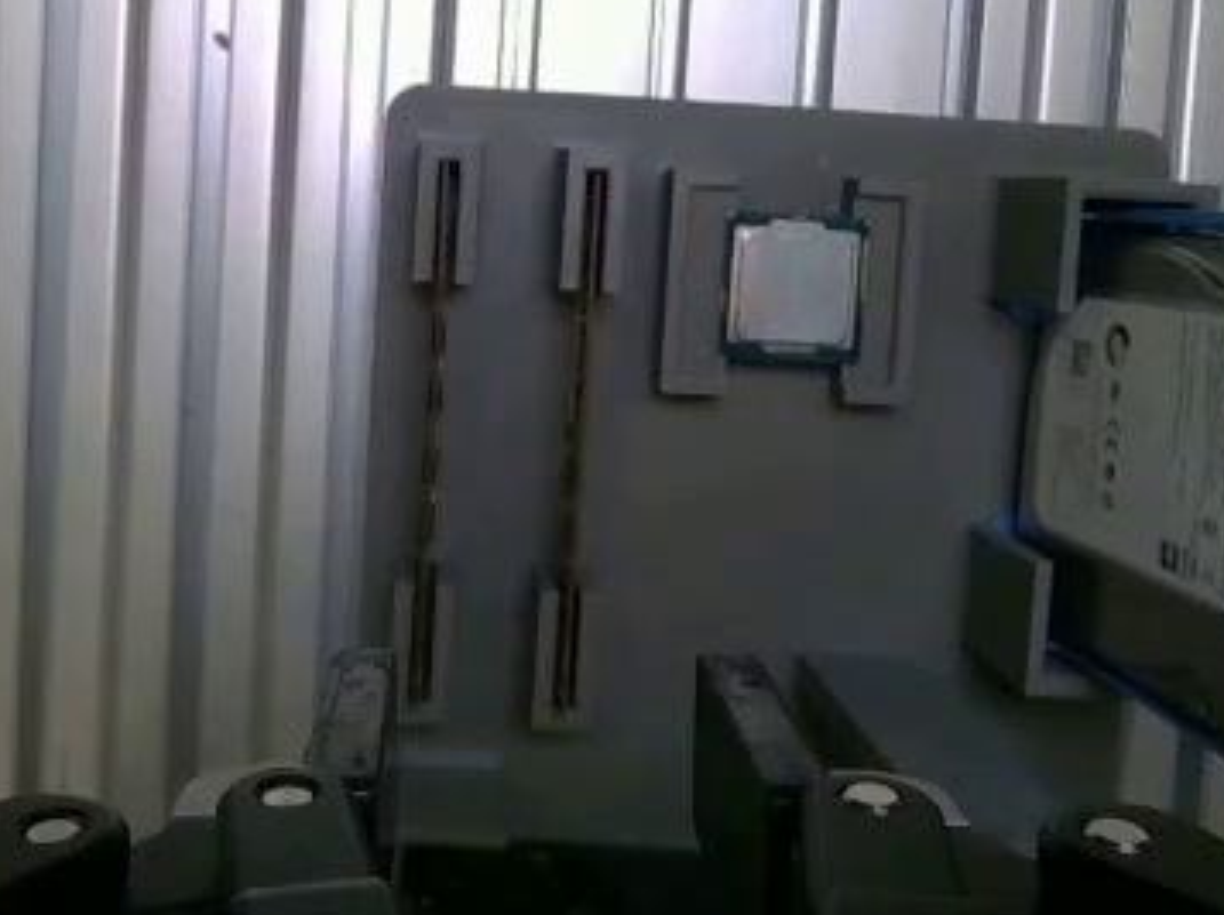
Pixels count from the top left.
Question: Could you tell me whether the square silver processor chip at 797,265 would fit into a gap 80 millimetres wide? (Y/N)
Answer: Y

